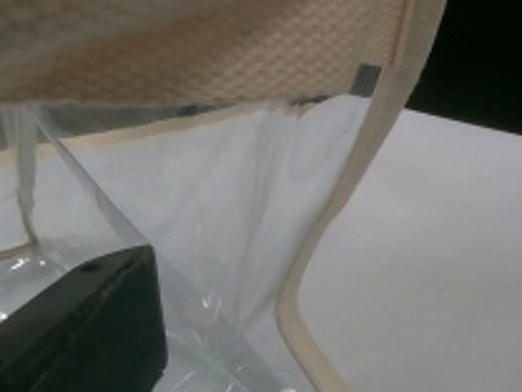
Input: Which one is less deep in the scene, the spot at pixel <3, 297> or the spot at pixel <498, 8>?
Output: The spot at pixel <3, 297>.
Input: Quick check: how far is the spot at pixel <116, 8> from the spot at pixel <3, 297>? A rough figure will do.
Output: 264 millimetres.
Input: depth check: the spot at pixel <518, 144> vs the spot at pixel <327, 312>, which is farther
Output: The spot at pixel <518, 144>.
